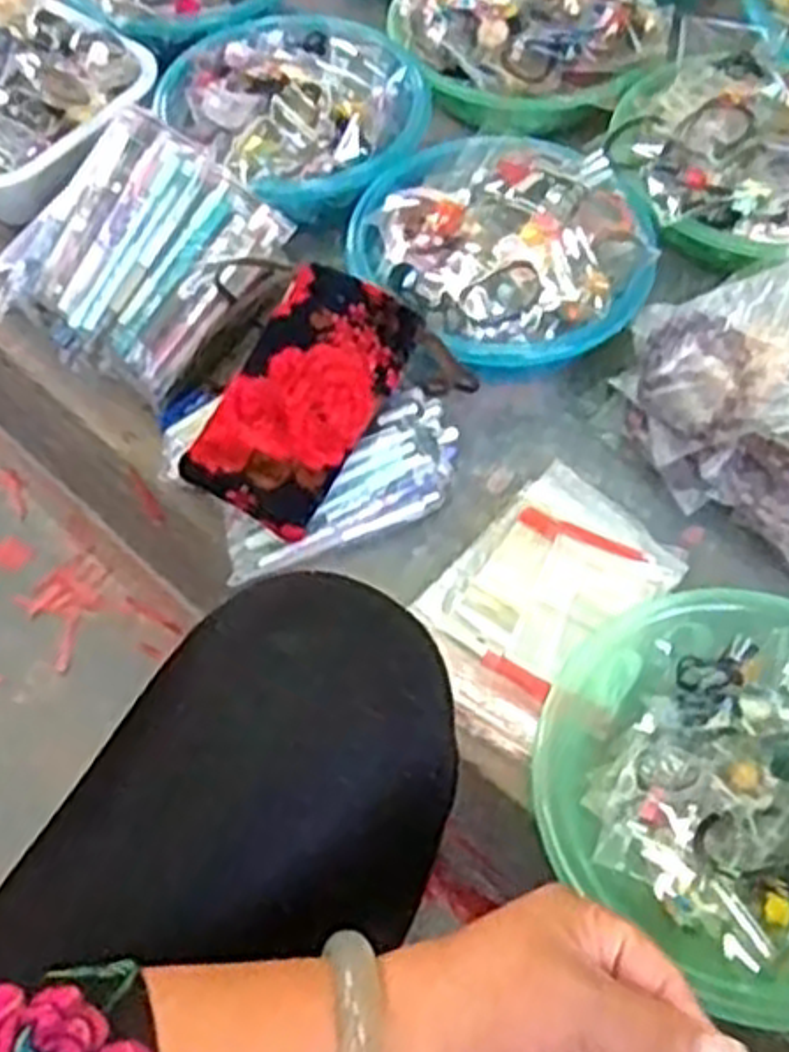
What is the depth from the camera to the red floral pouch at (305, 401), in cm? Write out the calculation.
Edge pixels: (358, 278), (214, 497)
True size across the line of sight: about 17.4 cm
Size in the image = sqrt((358 - 214)^2 + (497 - 278)^2) = 262 px
Focal length: about 1140 px
Depth = focal length * true size / size in the image = 1140 * 17.4 / 262 = 75.7 cm
